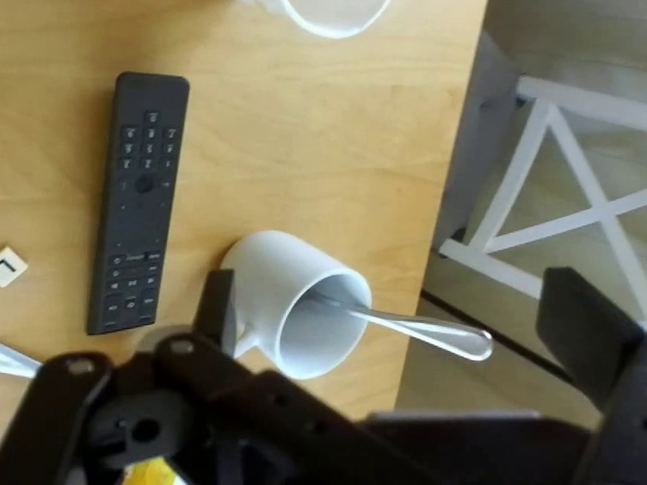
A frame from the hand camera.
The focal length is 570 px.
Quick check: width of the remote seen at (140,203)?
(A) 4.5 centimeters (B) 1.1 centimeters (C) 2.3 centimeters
A

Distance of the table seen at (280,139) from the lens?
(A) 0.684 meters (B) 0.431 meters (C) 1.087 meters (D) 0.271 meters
B

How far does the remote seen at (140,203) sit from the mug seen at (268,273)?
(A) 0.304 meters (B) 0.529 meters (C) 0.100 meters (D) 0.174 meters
C

